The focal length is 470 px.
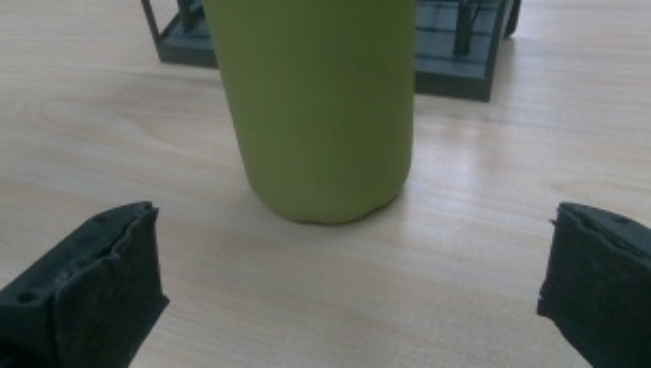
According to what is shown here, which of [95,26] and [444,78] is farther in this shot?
[95,26]

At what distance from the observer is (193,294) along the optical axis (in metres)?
0.163

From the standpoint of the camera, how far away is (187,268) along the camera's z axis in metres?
0.173

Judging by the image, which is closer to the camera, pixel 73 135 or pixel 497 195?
pixel 497 195

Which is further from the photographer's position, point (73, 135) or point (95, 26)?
point (95, 26)

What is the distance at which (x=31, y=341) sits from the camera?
0.058m

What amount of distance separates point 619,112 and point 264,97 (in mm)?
187

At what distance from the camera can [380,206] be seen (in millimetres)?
187

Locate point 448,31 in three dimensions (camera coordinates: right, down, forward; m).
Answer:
(0.069, -0.087, 0.267)

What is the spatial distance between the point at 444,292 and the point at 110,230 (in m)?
0.115

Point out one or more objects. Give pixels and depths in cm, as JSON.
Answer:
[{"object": "rack", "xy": [465, 31], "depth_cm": 24.5}, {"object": "green bottle", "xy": [315, 71], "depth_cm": 14.6}]

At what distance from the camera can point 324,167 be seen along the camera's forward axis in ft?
0.551

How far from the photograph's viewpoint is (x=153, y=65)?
0.332 metres

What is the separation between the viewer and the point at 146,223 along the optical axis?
8.6 centimetres

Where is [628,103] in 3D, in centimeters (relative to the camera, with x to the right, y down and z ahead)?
(15.4, -4.1, 24.3)

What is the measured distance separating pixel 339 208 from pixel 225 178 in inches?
2.58

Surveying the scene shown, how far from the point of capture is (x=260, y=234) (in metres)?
0.186

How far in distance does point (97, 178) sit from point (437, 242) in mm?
163
